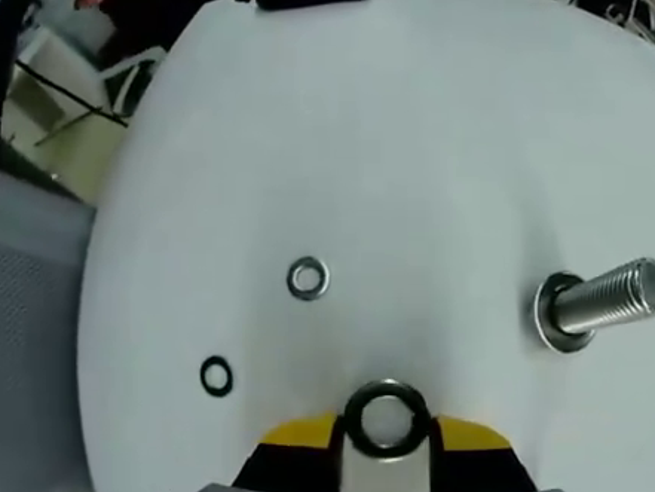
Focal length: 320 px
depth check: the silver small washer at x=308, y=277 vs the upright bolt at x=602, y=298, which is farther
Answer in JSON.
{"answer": "silver small washer"}
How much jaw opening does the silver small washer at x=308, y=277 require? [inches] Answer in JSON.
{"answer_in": 0.8}
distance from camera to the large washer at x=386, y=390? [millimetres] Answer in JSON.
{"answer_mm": 122}
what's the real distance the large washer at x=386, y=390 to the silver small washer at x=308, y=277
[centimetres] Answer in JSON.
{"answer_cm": 5.9}
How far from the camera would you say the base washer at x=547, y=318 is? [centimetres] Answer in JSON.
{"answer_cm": 11.5}
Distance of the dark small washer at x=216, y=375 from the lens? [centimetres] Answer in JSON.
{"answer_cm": 12.7}
